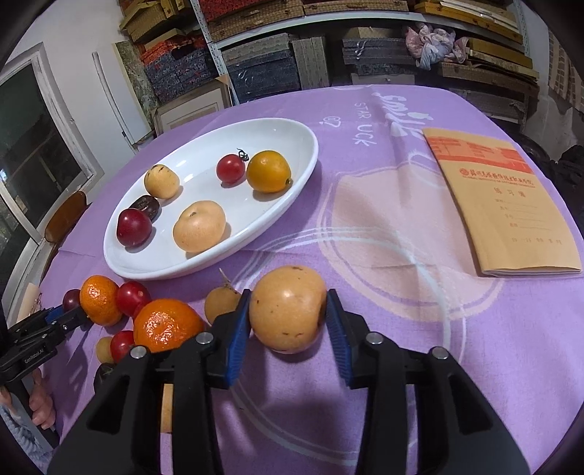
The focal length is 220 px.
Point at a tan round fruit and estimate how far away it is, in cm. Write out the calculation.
Location: (288, 299)
Edge pixels: (250, 302), (323, 313)
Span in pixels = sqrt((323 - 250)^2 + (313 - 302)^2) = 74 px
Real span: about 3.6 cm
Depth = focal length * real span / span in pixels = 220 * 3.6 / 74 = 10.7 cm
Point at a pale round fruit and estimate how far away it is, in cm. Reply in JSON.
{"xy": [161, 182], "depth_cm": 22.2}
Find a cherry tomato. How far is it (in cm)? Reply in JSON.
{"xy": [132, 296], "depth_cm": 14.1}
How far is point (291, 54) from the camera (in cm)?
90.5
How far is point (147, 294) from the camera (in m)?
0.15
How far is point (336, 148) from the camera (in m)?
0.24
